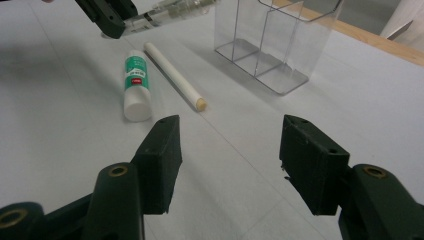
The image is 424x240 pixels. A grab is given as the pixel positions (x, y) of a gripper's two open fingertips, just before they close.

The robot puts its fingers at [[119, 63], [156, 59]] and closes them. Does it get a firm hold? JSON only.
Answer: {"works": false, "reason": "off_balance"}

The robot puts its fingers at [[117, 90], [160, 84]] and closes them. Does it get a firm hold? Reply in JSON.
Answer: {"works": true}

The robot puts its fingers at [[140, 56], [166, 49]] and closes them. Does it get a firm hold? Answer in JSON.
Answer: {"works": false, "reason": "off_balance"}

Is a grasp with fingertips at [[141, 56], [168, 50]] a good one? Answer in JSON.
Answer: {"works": false, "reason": "off_balance"}

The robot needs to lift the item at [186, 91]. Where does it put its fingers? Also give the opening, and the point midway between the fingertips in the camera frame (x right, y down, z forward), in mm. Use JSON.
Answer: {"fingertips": [[158, 78], [183, 70]], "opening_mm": 33, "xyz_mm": [-49, -55, 265]}

